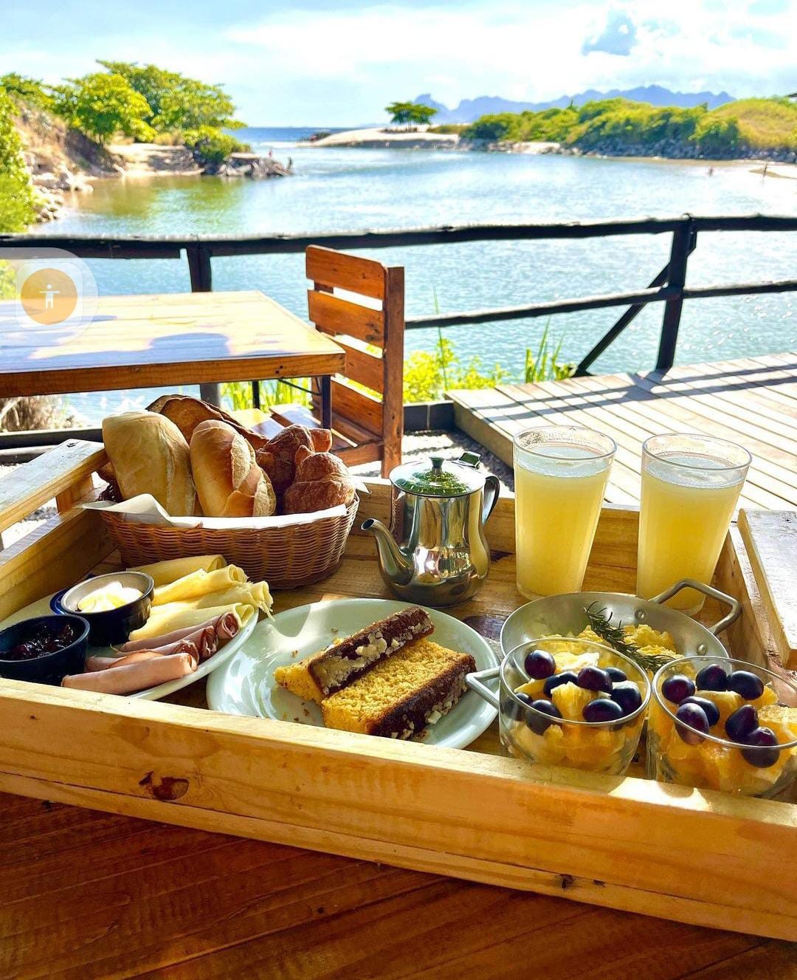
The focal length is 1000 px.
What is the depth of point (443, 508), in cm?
76.6
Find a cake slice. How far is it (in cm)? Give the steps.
Position in the image: (353, 655)
Edge pixels: (288, 688), (427, 616)
Apparent span = sqrt((427 - 288)^2 + (688 - 616)^2) = 157 px
True span ≈ 10.7 cm
Distance = focal length * true span / apparent span = 1000 * 10.7 / 157 = 68.2 cm
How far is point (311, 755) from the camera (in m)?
0.552
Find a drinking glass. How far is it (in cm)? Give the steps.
Position in the image: (685, 512)
Edge pixels: (668, 605), (701, 436)
Apparent span = sqrt((701 - 668)^2 + (605 - 436)^2) = 172 px
True span ≈ 13.4 cm
Distance = focal length * true span / apparent span = 1000 * 13.4 / 172 = 77.9 cm
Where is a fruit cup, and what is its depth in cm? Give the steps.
Position in the image: (569, 704)
Edge pixels: (469, 676), (641, 723)
Apparent span = sqrt((641 - 469)^2 + (723 - 676)^2) = 178 px
True span ≈ 9.8 cm
Distance = focal length * true span / apparent span = 1000 * 9.8 / 178 = 55.1 cm
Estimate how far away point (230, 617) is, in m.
0.722
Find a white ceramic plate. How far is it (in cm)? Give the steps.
Position in the image: (317, 634)
Edge pixels: (225, 662), (496, 665)
Apparent span = sqrt((496 - 225)^2 + (665 - 662)^2) = 271 px
True span ≈ 19.5 cm
Distance = focal length * true span / apparent span = 1000 * 19.5 / 271 = 72.0 cm
